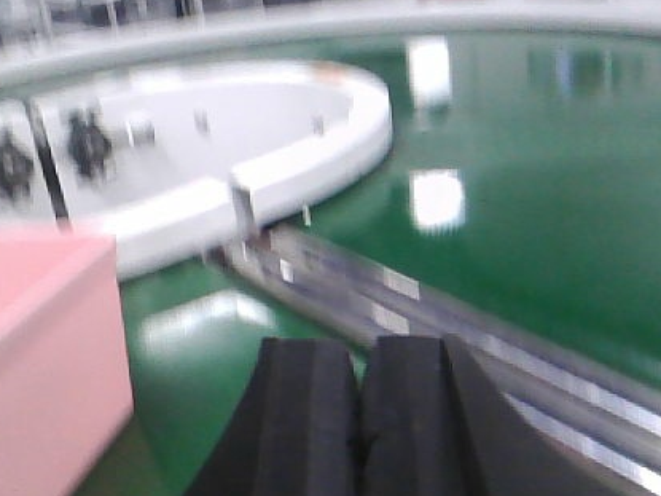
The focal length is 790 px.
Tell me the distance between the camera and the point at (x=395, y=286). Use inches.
21.8
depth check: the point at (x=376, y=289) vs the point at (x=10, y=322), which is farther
point at (x=376, y=289)
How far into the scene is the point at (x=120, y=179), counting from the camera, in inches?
44.9
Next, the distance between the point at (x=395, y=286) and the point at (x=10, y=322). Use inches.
10.8
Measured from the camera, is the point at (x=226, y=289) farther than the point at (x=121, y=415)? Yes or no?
yes
